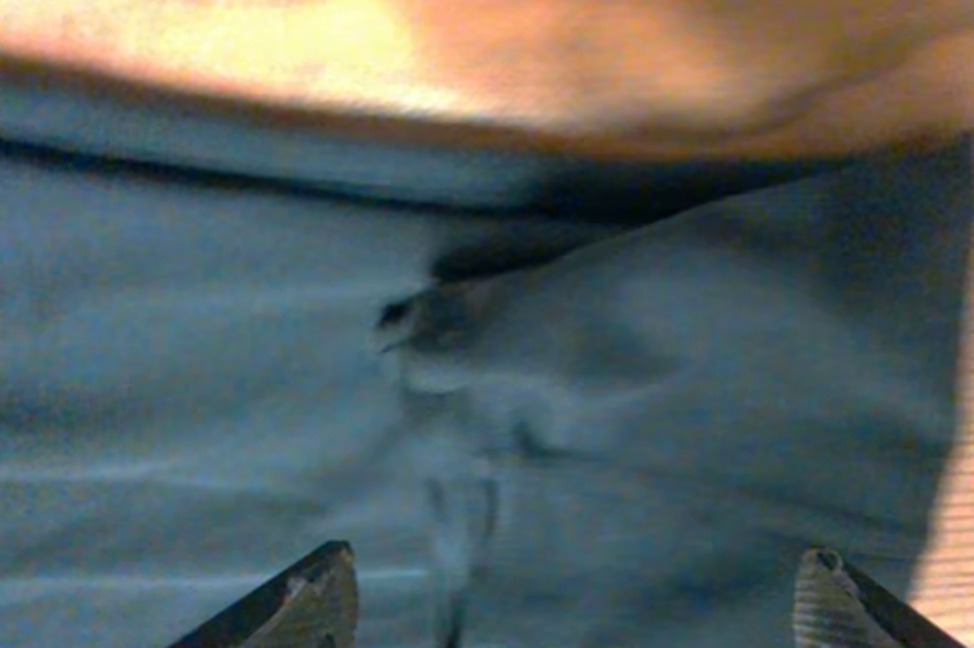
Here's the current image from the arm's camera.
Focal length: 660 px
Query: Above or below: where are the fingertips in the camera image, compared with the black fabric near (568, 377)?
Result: below
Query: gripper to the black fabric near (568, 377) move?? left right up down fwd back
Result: 0.002 meters left, 0.003 meters up, 0.066 meters forward
